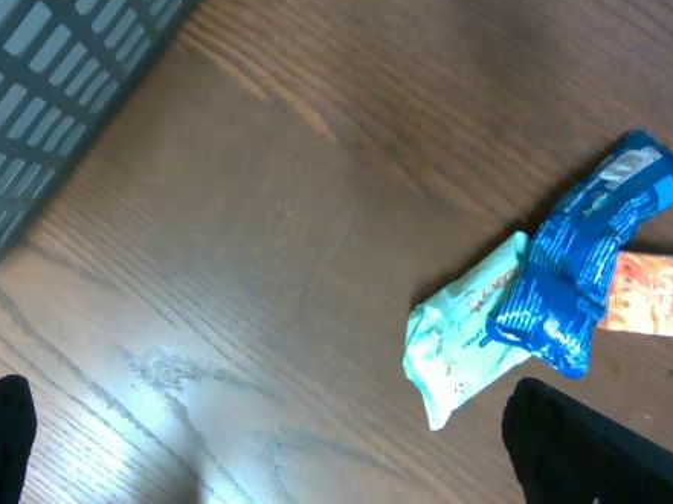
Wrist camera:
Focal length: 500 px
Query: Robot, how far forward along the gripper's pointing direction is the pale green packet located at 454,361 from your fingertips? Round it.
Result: 0.18 metres.
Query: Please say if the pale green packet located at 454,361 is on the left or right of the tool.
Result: Going by the photo, right.
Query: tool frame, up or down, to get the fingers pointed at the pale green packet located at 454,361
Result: Move the gripper down.
